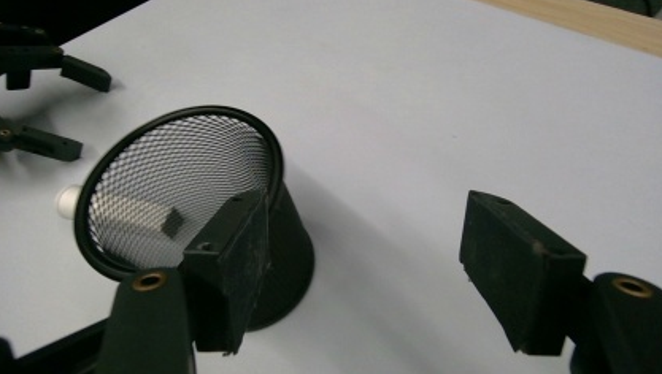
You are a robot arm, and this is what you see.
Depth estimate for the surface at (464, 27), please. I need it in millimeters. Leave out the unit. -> 341
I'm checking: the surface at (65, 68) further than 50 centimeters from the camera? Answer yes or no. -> no
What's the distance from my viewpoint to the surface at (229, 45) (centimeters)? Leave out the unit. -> 37.2
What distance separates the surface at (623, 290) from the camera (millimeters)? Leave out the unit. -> 62
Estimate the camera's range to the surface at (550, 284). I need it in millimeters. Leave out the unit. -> 66
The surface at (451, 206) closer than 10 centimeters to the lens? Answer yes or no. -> no
